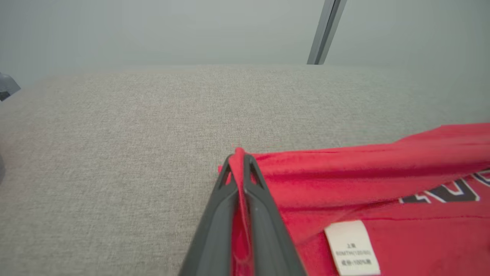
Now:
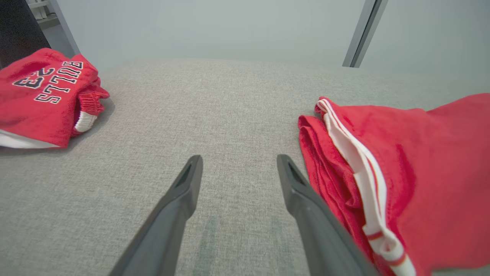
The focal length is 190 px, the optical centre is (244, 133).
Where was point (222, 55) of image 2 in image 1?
[174, 54]
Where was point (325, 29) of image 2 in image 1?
[289, 20]
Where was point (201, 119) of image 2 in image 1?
[131, 184]
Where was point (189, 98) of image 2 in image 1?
[116, 145]
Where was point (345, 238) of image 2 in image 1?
on the gripper
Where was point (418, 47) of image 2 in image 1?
[383, 35]
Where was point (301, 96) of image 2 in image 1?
[270, 123]
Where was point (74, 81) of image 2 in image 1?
out of view
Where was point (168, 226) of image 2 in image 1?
on the gripper
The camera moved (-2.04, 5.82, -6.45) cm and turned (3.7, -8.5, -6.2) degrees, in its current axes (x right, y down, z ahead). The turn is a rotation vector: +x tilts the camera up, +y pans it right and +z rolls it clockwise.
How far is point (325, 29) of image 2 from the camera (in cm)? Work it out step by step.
Same point in image 1: (289, 20)
Lens distortion: small
With the camera's turn undone = (289, 20) rotated by (-3.7, 8.5, 6.2) degrees = (330, 38)
Shift in y = 38 - 29 = 9 px, too small to triangulate
Depth by eye ≈ 56.0 cm
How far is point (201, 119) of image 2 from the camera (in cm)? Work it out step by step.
Same point in image 1: (131, 184)
Lens distortion: small
With the camera's turn undone = (131, 184) rotated by (-3.7, 8.5, 6.2) degrees = (160, 183)
Shift in y = 183 - 119 = 64 px
Pixels from centre = 183 - 133 = 50 px
Depth = (focal length * move down - pixels from centre * move ahead) / shift = (190 * 5.82 - 50 * (-6.45)) / 64 = (1105.8 - (-322.5)) / 64 = 1428.3 / 64 = 22.3 cm
